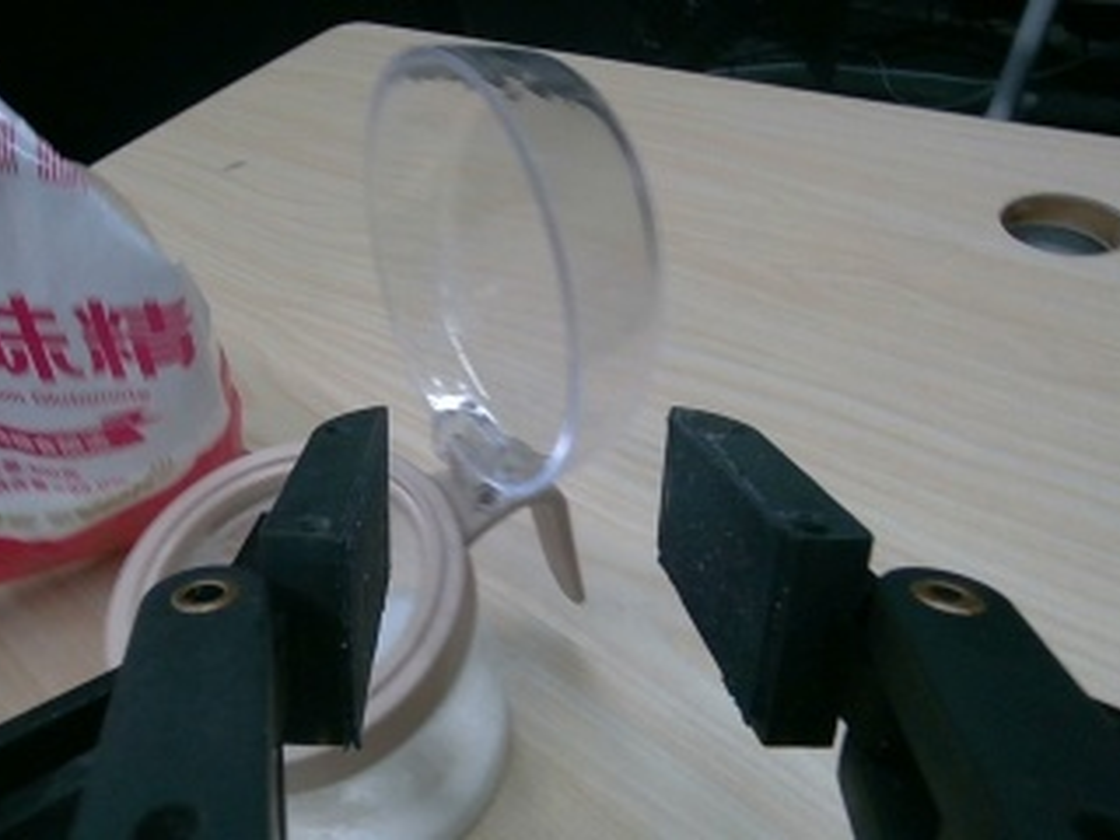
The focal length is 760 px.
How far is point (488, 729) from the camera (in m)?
0.23
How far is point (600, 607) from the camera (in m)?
0.25
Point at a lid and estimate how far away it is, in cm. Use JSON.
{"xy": [509, 215], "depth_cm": 16.0}
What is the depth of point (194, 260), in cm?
43.0
